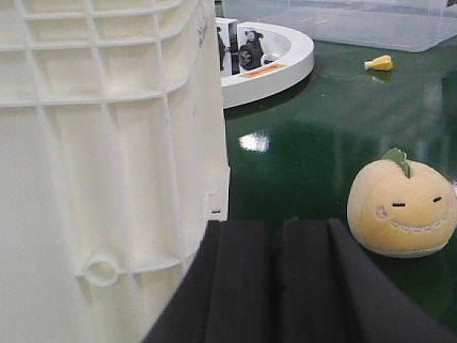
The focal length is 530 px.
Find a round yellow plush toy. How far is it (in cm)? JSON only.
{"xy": [404, 208], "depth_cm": 37.8}
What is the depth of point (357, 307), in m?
0.083
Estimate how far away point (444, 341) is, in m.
0.074
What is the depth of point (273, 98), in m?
0.782
